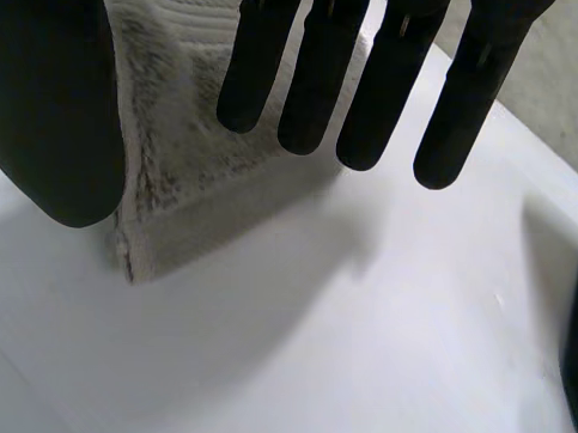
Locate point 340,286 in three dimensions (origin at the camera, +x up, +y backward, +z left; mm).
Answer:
(-24, -165, -18)

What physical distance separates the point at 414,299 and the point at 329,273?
4.1 cm

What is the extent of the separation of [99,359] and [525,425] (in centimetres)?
15.2

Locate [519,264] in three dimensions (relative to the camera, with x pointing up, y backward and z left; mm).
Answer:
(-26, -258, -124)

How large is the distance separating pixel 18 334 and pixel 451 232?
196 millimetres

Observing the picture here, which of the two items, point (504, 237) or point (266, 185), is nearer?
point (266, 185)

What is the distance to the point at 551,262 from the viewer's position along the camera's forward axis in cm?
28.5

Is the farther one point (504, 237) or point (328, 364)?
point (504, 237)

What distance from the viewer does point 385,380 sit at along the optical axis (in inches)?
5.89

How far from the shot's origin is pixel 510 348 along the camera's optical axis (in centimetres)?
20.0

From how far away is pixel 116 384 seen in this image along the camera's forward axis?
104 millimetres

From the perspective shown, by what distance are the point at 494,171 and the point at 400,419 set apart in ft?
0.786

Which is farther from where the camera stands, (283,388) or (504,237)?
(504,237)

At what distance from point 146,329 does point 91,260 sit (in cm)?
2.3

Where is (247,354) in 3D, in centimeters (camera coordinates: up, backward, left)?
(-3.7, -12.7, 1.1)

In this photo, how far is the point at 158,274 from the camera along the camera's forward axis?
126mm

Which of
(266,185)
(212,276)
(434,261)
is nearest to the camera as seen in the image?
(212,276)

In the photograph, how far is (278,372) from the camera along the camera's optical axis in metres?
0.129

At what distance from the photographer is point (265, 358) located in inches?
5.10

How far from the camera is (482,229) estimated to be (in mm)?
260

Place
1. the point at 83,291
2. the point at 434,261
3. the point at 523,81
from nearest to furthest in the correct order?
the point at 83,291 < the point at 434,261 < the point at 523,81

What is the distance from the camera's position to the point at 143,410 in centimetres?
10.4

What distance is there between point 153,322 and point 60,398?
0.028 m
